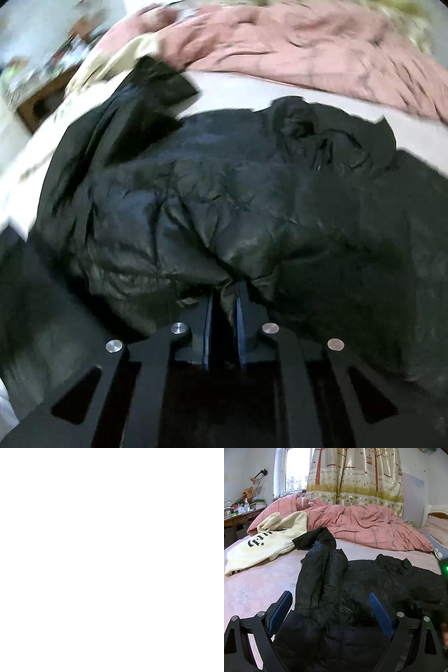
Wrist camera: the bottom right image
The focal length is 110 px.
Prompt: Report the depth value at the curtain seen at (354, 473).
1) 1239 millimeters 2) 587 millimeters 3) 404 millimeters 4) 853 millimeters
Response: 4

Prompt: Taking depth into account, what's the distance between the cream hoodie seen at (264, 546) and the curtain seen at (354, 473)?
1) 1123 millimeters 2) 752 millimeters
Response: 1

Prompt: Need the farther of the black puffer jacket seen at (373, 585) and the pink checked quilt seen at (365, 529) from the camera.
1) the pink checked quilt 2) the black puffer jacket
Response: 1

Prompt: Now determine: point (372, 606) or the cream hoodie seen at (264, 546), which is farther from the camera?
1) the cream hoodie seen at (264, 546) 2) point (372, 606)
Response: 1

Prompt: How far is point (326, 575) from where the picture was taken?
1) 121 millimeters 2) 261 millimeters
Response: 2

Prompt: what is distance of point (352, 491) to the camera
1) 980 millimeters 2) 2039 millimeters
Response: 1

